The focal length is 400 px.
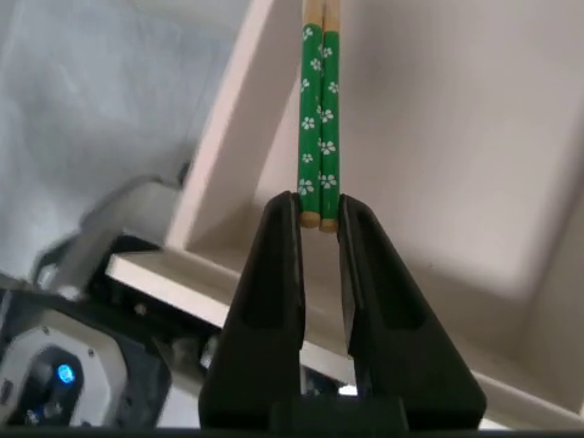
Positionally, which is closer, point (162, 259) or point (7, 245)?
point (162, 259)

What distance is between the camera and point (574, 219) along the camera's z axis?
381mm

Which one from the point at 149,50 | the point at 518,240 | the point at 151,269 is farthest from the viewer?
the point at 149,50

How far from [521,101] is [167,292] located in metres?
0.39

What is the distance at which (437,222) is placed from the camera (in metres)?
0.43

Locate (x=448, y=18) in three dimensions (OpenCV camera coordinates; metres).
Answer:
(0.168, -0.216, 0.428)

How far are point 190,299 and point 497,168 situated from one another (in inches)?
13.28

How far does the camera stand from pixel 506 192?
419 millimetres

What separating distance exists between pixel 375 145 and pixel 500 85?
14.2 centimetres

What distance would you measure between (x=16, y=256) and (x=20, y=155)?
0.27 m

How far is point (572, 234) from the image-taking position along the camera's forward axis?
377 mm

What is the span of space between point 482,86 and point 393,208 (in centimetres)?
15.8

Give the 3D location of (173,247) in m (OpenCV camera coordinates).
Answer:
(-0.102, 0.025, 0.341)

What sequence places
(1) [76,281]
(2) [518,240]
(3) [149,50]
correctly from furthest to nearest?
(3) [149,50]
(1) [76,281]
(2) [518,240]

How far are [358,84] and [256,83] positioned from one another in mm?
141

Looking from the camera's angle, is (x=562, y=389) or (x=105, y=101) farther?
(x=105, y=101)

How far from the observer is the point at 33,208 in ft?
3.34

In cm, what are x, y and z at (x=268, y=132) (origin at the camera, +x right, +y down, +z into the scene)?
(-2.6, -9.5, 43.7)

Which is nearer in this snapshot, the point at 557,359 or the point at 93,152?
the point at 557,359

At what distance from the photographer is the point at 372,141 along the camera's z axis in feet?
1.46

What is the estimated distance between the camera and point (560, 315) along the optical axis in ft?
1.14

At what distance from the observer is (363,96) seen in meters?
0.45

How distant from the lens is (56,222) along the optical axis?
3.294 ft
